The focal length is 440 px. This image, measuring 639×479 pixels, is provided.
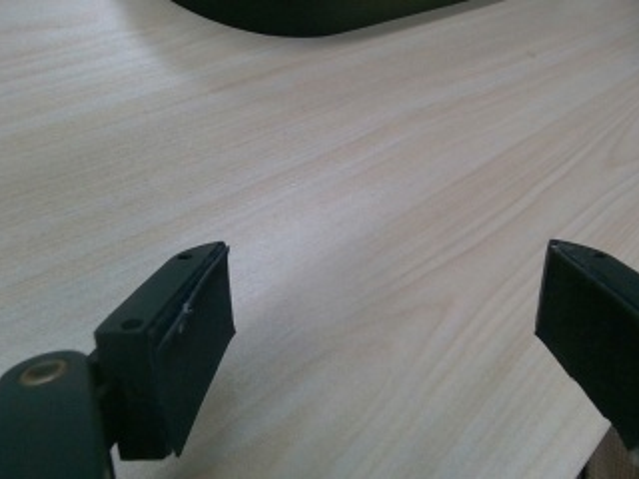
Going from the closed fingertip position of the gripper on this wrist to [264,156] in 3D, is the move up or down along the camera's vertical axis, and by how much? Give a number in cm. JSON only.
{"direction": "up", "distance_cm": 3.9}

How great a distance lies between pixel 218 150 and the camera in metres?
0.164

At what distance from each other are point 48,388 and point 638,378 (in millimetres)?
90

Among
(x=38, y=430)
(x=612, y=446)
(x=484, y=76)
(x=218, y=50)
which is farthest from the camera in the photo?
(x=484, y=76)

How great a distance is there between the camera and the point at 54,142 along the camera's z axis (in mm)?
149

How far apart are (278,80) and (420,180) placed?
0.245ft

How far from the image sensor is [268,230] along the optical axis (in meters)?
0.154

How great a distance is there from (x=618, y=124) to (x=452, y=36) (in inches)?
4.34

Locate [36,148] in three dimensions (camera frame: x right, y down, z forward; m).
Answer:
(-0.092, -0.030, 0.146)

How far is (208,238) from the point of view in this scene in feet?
0.481

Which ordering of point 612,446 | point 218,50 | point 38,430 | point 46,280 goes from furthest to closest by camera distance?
point 218,50
point 612,446
point 46,280
point 38,430

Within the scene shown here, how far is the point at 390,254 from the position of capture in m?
0.161

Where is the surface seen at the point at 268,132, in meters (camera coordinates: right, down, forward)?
(-0.020, -0.042, 0.173)

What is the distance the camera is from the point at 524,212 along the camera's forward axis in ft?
0.621

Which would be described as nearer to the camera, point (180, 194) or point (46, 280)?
point (46, 280)

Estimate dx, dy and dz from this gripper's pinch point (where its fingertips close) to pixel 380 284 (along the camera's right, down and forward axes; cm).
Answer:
(0.6, 0.9, 4.2)

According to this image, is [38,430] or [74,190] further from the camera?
[74,190]

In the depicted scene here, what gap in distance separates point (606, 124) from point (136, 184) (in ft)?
0.813

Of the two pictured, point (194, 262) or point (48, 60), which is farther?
point (48, 60)

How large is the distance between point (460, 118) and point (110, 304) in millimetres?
170

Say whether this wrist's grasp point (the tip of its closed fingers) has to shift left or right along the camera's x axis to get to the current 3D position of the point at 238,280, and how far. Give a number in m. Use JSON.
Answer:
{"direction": "left", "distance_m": 0.042}

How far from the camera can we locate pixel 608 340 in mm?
74

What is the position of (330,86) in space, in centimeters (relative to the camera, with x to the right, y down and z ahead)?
(0.5, -6.9, 19.4)

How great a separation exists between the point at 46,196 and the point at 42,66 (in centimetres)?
5.6

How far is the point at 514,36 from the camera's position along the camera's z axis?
0.839 feet

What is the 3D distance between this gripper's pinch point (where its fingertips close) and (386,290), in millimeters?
43

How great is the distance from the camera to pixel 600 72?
264 millimetres
